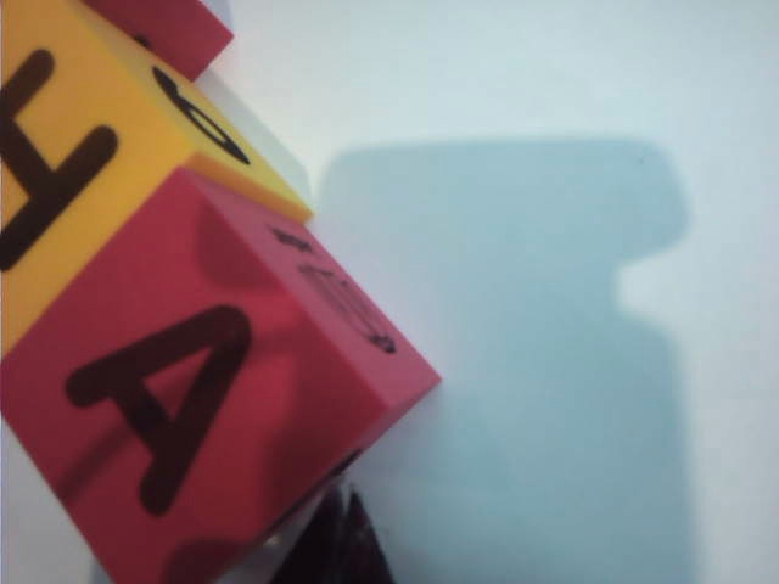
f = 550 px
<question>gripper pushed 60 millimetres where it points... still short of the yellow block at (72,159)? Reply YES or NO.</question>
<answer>NO</answer>
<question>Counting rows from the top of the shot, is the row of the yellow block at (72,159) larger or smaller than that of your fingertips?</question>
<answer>smaller</answer>
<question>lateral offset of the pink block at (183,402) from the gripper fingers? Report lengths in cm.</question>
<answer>2.3 left</answer>
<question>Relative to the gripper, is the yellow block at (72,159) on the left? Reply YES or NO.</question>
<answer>YES</answer>
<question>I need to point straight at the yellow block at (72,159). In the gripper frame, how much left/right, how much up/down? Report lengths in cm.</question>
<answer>4.5 left / 5.2 up</answer>
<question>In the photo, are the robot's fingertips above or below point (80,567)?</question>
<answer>above</answer>
